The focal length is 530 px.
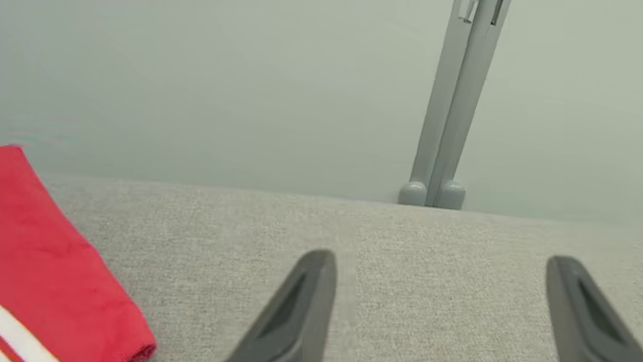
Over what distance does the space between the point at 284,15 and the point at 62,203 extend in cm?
34.7

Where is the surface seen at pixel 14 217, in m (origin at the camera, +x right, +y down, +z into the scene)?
(-0.134, 0.018, 0.262)

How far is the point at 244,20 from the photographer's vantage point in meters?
0.602

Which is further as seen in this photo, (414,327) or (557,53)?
(557,53)

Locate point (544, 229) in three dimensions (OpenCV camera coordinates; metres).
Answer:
(0.178, 0.036, 0.399)

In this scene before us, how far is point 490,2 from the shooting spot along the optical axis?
651mm

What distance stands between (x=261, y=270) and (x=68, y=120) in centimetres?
39.5

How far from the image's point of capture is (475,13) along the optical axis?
0.655 m

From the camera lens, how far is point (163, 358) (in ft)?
0.771

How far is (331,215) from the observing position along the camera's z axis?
1.225 feet

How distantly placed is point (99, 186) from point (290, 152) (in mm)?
331

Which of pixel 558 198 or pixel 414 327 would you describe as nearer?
pixel 414 327

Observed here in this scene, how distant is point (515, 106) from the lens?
0.724 metres

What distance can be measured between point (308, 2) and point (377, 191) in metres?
0.247

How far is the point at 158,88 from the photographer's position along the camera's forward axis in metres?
0.615

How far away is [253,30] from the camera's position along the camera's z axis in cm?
60.9

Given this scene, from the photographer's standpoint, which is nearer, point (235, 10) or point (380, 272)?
point (380, 272)

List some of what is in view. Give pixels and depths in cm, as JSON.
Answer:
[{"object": "grey post", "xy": [460, 28], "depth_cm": 65.5}]
